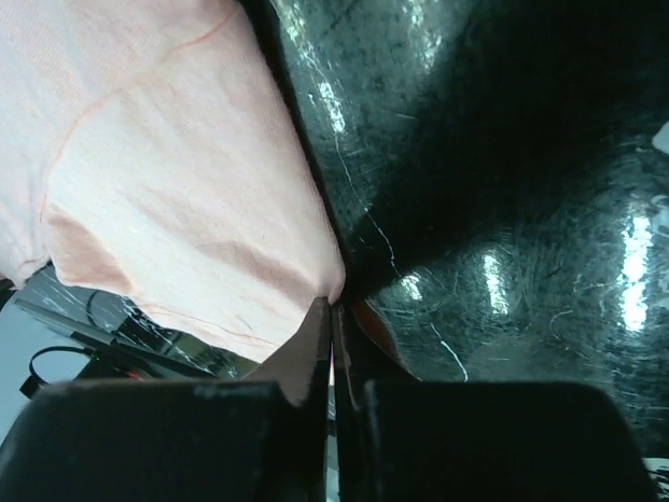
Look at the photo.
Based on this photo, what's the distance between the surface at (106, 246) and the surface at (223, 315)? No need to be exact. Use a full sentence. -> In the real scene, the surface at (106, 246) and the surface at (223, 315) are separated by 7cm, point to point.
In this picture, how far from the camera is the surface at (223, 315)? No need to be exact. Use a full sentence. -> The scene depth at the surface at (223, 315) is 22cm.
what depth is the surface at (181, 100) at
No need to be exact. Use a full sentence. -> The range from the camera to the surface at (181, 100) is 10cm.
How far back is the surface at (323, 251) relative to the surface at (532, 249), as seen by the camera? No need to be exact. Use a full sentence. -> Depth-wise, the surface at (323, 251) exceeds the surface at (532, 249) by 4cm.
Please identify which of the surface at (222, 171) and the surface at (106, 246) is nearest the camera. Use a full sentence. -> When the surface at (222, 171) and the surface at (106, 246) are compared by distance to the camera, the closer is the surface at (222, 171).
